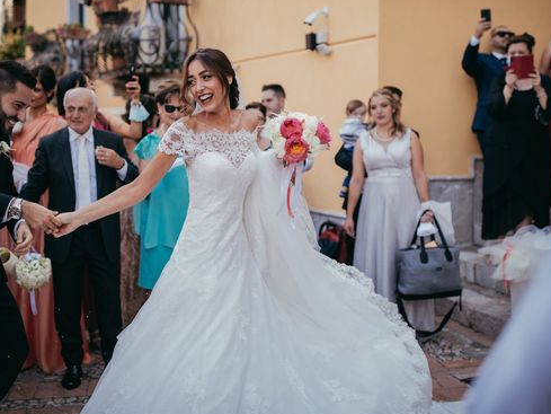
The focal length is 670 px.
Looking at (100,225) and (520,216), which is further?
(520,216)

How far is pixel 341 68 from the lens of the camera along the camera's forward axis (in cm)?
743

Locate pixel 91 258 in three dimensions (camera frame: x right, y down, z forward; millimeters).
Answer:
(-1346, 380, 4909)

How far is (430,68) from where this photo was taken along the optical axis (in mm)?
7047

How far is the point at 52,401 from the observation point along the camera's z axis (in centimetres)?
468

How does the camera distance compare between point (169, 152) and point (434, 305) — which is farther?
point (434, 305)

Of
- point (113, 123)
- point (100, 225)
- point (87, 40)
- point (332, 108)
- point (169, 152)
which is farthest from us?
point (87, 40)

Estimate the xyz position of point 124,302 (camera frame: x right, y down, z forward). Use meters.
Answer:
(-1.34, 0.85, 5.98)

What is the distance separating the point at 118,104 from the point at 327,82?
7.58 meters

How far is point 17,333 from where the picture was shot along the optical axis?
11.3 ft

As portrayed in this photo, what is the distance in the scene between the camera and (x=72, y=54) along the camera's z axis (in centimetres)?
1449

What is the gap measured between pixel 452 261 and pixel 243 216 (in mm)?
2318

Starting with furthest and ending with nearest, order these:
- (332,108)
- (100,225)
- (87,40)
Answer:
(87,40), (332,108), (100,225)

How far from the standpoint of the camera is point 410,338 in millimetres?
3636

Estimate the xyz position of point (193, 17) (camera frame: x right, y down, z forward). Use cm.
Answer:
(-132, -305, 1073)

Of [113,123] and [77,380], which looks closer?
[77,380]

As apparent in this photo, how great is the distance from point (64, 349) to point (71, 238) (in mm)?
842

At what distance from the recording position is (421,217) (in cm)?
557

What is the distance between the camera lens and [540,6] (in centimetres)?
741

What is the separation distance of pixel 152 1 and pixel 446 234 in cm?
681

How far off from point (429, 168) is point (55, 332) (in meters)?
4.02

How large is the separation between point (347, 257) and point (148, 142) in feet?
7.33

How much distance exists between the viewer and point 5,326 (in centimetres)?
341
